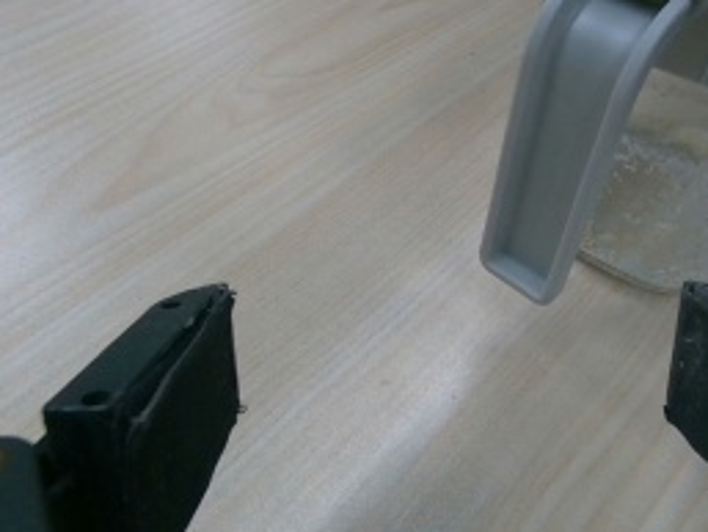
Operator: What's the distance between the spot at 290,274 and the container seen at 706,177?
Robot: Best guess: 11.5 centimetres.
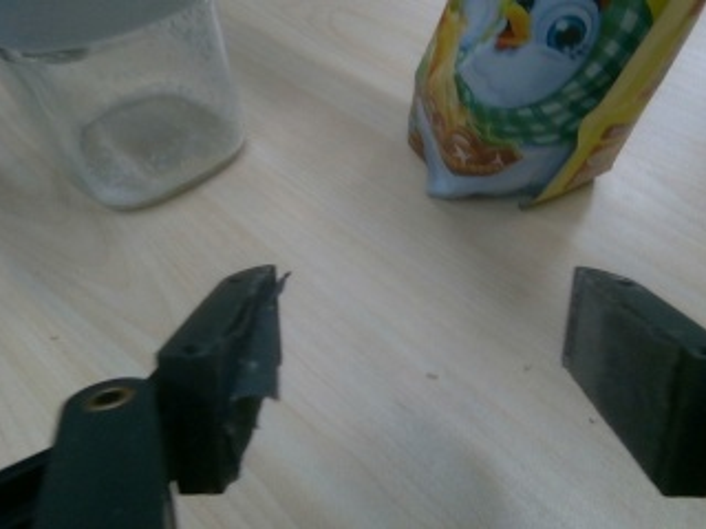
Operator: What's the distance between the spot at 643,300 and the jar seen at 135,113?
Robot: Best guess: 16.5 centimetres.
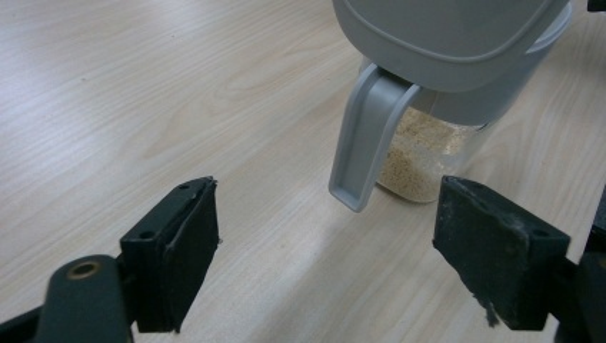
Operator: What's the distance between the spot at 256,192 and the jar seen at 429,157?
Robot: Best guess: 10.2 centimetres.
